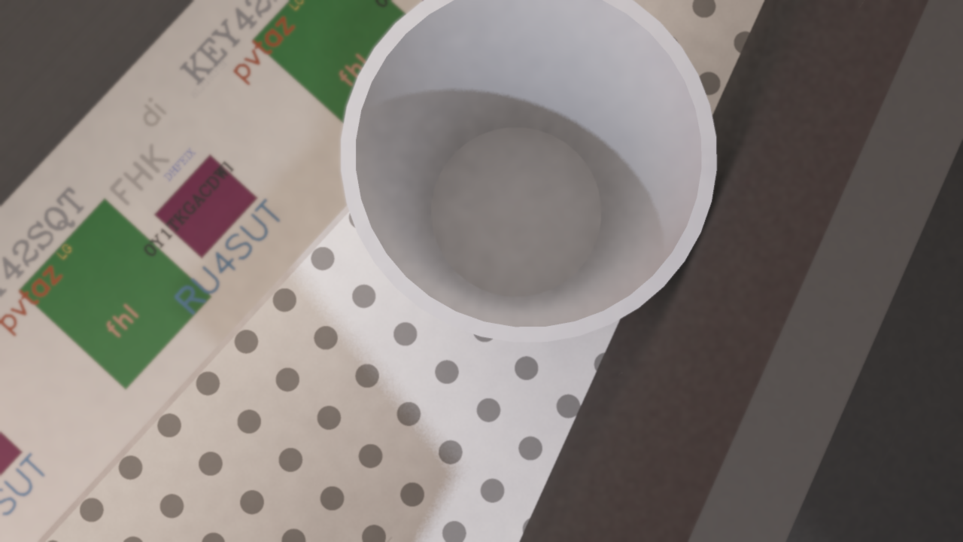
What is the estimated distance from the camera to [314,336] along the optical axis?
1.219 ft

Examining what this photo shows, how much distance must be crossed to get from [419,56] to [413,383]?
112mm

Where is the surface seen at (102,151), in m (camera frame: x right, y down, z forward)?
(-0.284, -0.090, 1.016)

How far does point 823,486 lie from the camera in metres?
0.365

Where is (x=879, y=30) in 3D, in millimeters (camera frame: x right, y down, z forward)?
(52, -31, 177)

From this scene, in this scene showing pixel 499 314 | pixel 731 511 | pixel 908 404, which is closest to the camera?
pixel 731 511

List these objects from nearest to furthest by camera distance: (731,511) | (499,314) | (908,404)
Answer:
(731,511) → (499,314) → (908,404)

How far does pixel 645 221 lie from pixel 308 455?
0.120 meters

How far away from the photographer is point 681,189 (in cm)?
28.3

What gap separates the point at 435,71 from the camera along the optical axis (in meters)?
0.303

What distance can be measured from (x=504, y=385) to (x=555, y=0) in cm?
12.6

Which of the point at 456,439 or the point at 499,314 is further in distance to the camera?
the point at 456,439

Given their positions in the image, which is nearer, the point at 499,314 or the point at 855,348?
the point at 855,348

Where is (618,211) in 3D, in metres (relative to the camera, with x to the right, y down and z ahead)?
(0.035, -0.015, 0.348)

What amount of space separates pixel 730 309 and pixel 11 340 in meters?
0.900

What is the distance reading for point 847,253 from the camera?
0.499ft

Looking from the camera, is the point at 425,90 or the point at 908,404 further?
the point at 908,404

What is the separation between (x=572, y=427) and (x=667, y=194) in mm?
94

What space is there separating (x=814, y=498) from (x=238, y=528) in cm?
15.6

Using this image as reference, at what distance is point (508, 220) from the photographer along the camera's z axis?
1.212 feet

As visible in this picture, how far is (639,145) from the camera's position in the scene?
318 millimetres

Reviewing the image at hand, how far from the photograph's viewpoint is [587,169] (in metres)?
0.371

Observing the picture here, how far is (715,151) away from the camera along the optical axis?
0.270 m
